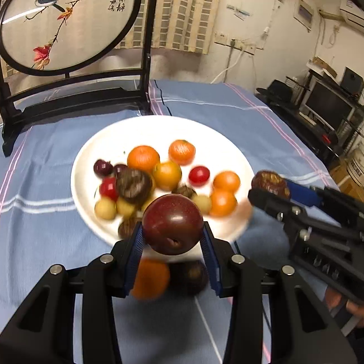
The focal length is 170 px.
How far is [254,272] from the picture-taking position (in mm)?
66

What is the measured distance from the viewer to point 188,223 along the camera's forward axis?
100 mm

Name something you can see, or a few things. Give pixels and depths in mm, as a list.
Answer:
- dark red round plum (172, 228): 98 mm

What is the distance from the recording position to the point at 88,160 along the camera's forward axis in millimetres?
219

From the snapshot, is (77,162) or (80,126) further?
(80,126)

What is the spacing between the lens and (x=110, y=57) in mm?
729

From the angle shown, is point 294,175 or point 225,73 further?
point 225,73

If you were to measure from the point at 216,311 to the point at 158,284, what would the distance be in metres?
0.078

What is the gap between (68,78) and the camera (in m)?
0.249

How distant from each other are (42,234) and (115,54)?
996 mm

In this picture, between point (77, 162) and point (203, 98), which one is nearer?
point (77, 162)

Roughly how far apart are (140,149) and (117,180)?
0.225 ft

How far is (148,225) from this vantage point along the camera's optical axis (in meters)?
0.103

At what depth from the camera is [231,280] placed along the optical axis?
0.066 meters

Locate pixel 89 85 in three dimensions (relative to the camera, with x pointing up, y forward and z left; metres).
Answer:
(0.324, 0.446, 0.303)

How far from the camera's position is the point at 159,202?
110mm

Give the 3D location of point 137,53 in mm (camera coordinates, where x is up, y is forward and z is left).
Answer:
(745, 765, 247)

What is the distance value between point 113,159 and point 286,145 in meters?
0.414
